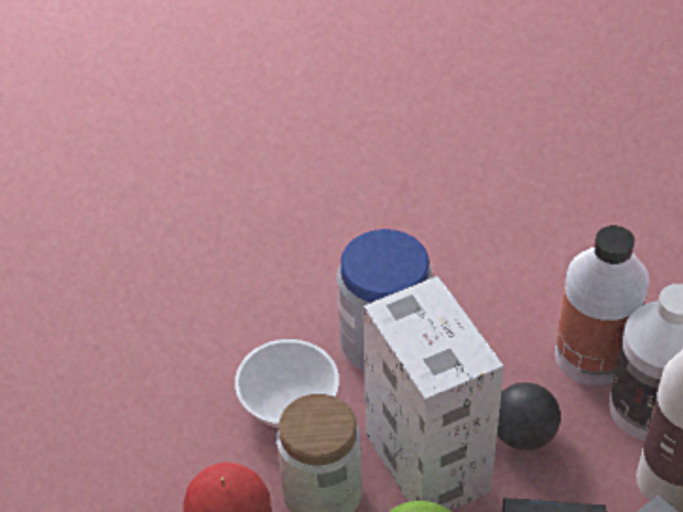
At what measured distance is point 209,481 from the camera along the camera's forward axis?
109.9 cm

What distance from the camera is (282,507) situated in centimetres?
115.6

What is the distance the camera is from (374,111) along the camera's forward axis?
146.1 cm

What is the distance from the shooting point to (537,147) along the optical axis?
4.657 feet

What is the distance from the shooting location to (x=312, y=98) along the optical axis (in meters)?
1.478

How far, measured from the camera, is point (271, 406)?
121.8 centimetres

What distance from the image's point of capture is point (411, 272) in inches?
46.01

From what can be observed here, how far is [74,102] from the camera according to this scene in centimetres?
148.9

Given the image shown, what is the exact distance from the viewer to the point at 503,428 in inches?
45.60
